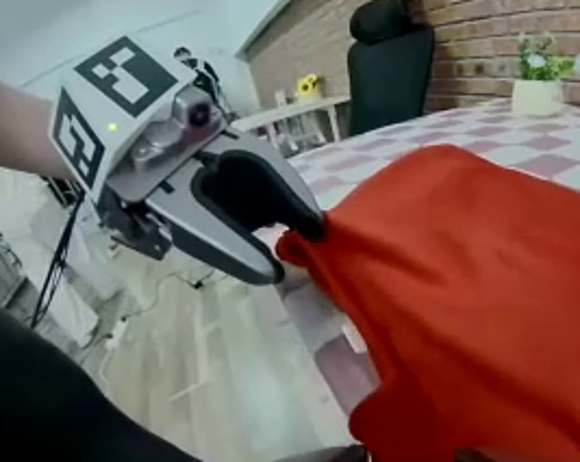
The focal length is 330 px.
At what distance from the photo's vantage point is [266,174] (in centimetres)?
26.3

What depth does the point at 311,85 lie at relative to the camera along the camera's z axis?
2081 millimetres

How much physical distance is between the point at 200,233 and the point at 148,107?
3.38 inches

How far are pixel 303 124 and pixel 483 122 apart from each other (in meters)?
1.430

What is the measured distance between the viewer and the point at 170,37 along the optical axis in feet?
12.478

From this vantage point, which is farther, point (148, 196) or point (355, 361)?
point (148, 196)

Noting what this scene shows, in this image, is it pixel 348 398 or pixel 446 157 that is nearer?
pixel 348 398

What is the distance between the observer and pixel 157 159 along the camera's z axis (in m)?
0.226

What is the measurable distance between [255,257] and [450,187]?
6.87 inches

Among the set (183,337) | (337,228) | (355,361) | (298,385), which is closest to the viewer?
(355,361)

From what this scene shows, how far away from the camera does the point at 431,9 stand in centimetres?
98.3

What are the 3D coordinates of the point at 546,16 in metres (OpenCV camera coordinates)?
(0.567, -0.575, 0.592)

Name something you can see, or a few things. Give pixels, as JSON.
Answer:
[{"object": "cloth", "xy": [574, 322]}]

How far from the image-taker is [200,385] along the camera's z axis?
131.3 cm

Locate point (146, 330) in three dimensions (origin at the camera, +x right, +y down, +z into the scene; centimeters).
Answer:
(-81.9, 52.1, 183.9)

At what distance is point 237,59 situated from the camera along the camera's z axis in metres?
4.079

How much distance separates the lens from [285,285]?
0.289m

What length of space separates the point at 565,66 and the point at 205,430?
1.484 m
